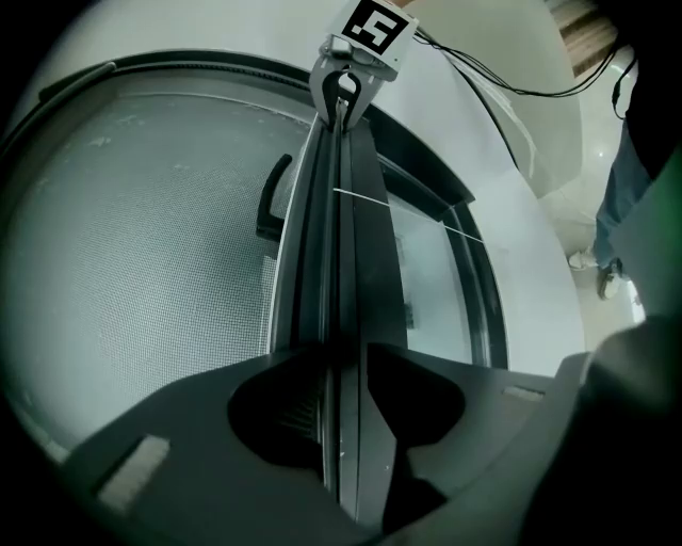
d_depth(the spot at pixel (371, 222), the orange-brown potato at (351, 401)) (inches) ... can't see any orange-brown potato
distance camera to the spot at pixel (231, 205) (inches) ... 5.9
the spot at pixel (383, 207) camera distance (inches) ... 6.4
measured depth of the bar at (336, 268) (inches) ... 4.7
